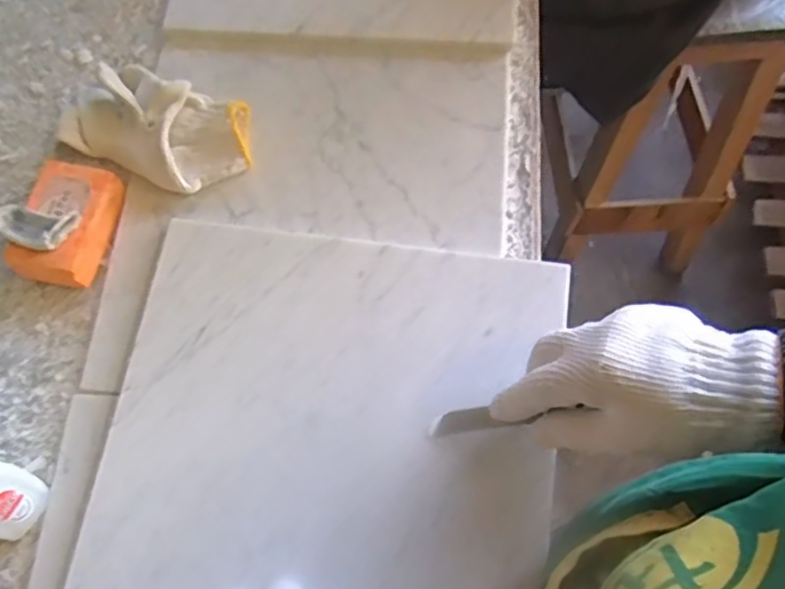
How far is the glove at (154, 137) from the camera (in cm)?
52.2
